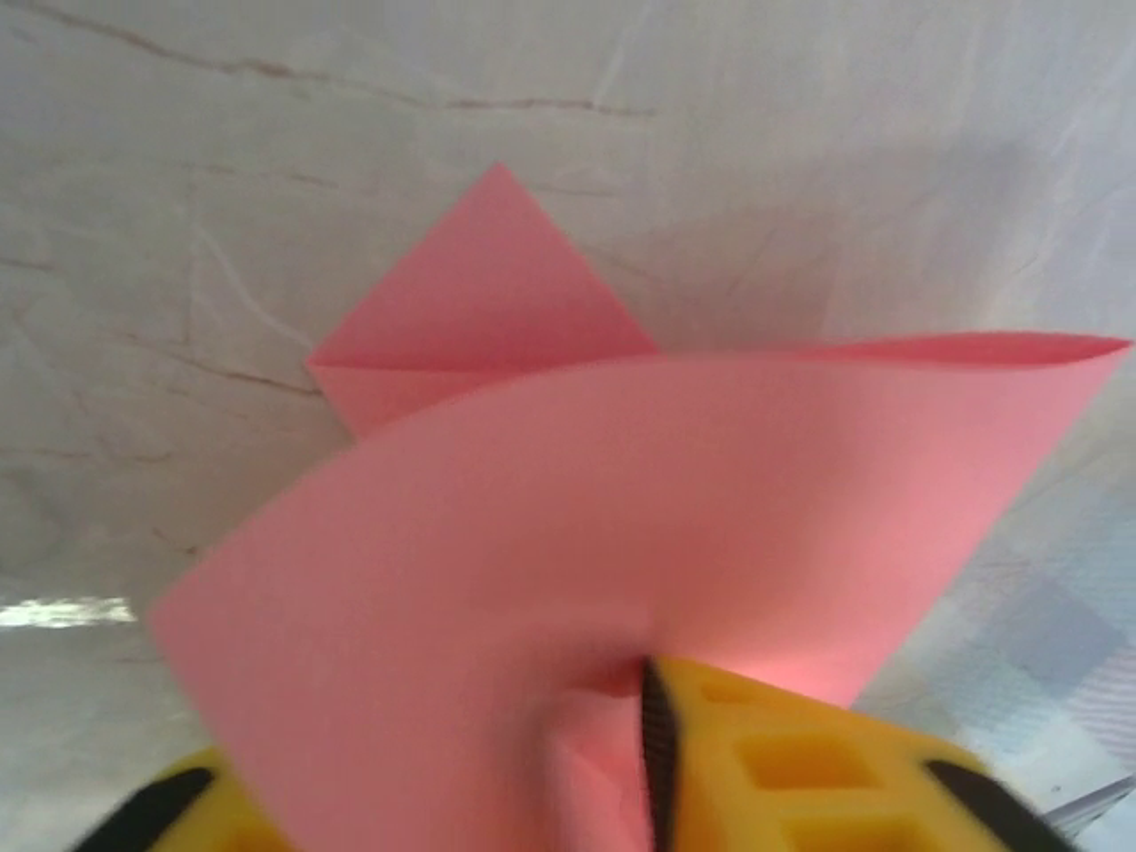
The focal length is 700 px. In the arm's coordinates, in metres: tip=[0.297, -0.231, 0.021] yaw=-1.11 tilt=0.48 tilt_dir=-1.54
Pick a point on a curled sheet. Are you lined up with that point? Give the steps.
Curled sheet: at (483, 620)
Where the gripper would land: (563, 692)
Error right in the image ~ -0.010 m
Error up in the image ~ 0.024 m
Image right, in the arm's axes = (cos(yaw), sin(yaw)) = (cos(-1.11), sin(-1.11)) = (0.445, -0.896)
Image up, in the arm's axes = (-sin(yaw), cos(yaw)) = (0.896, 0.445)
Move = error right * image right + error up * image up = -0.010 * (0.445, -0.896) + 0.024 * (0.896, 0.445) = (0.017, 0.020) m
New position = tip + move = (0.297, -0.231) + (0.017, 0.020) = (0.314, -0.211) m
Distance to move = sqrt(0.017**2 + 0.020**2) = 0.026 m
Lined up (within 0.02 m)? 0.026 >= 0.02, so no
